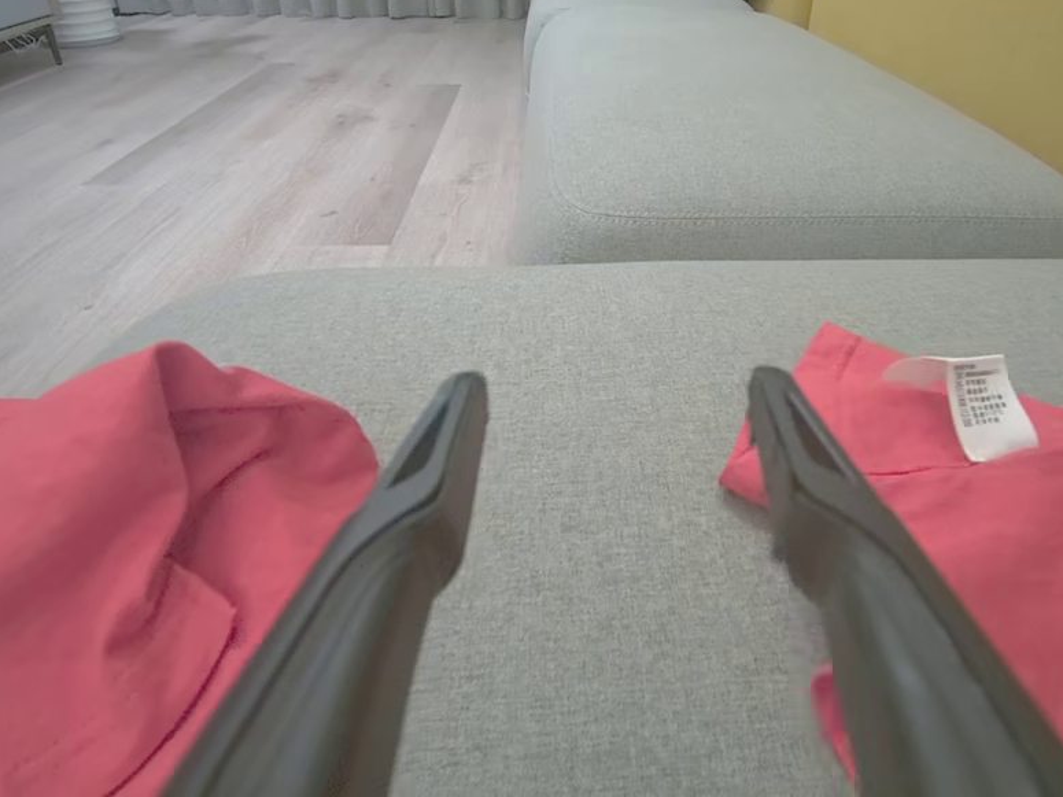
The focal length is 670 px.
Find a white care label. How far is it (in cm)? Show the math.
Location: (993, 428)
Opposite edges: (952, 417), (1004, 361)
Size in the image = √((1004 - 952)² + (417 - 361)²) = 76 px
Actual size ≈ 2.7 cm
Depth = focal length × actual size / size in the image = 670 × 2.7 / 76 = 23.8 cm
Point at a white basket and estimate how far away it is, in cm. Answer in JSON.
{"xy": [85, 26], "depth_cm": 256.1}
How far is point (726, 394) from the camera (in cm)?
29.2
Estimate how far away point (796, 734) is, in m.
0.17
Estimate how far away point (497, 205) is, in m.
1.40
